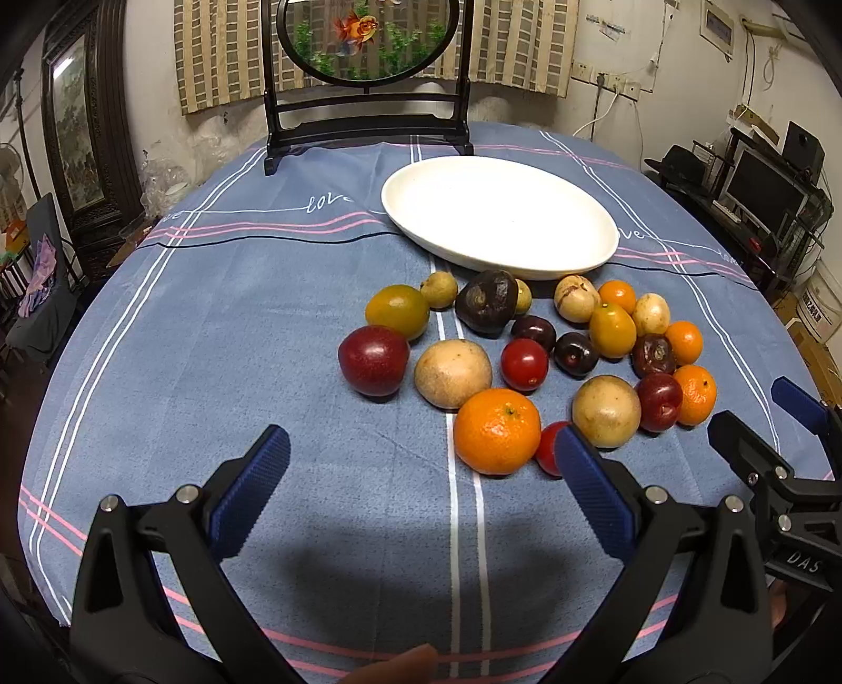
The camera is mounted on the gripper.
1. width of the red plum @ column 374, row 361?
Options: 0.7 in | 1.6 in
1.6 in
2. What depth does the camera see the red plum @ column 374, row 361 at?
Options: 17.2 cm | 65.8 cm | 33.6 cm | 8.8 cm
17.2 cm
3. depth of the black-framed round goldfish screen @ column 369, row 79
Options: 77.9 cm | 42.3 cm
42.3 cm
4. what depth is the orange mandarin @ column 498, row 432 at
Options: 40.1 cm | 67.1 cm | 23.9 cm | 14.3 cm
14.3 cm
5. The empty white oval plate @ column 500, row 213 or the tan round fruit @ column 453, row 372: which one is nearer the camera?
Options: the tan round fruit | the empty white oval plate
the tan round fruit
